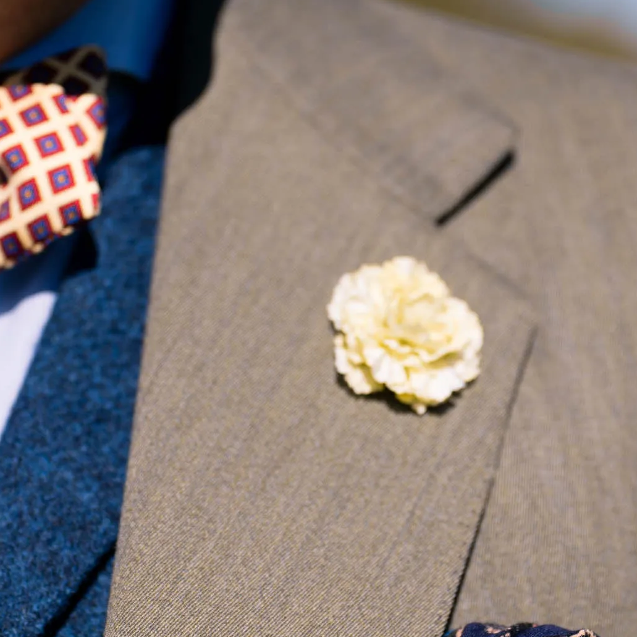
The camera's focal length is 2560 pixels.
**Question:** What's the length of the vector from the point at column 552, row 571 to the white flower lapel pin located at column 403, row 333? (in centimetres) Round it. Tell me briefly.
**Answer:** Estimated: 8 cm.

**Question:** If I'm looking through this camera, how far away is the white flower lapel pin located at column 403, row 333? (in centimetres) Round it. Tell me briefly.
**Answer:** 75 cm.

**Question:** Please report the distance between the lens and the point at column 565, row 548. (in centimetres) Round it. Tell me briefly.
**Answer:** Maybe 74 cm.

